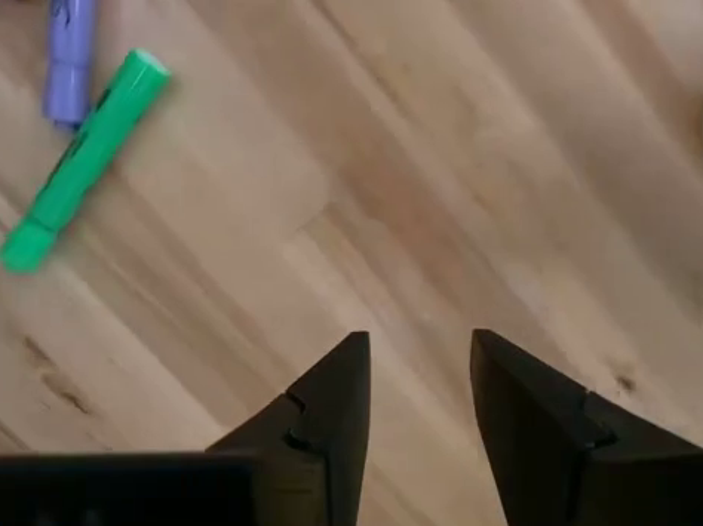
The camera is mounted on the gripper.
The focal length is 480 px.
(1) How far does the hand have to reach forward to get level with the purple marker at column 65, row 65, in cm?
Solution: Measured along the approach axis, the fingertips are short of the purple marker at column 65, row 65 by 13.1 centimetres.
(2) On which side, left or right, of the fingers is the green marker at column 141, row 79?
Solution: Aligning the TCP with the green marker at column 141, row 79 requires a shift to the left.
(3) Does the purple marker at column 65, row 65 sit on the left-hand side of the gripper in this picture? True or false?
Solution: True
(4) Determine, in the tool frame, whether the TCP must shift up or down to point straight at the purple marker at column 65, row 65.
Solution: To aim directly at the purple marker at column 65, row 65, the end effector must shift, in its own frame, up.
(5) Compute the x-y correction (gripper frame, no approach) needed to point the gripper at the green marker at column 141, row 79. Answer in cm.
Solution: The in-plane displacement from the gripper axis to the green marker at column 141, row 79 amounts to 11.6 centimetres left and 5.9 centimetres up.
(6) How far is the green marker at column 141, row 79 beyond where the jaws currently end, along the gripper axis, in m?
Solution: Along where the gripper points, the separation between its tips and the green marker at column 141, row 79 is 0.130 metres.
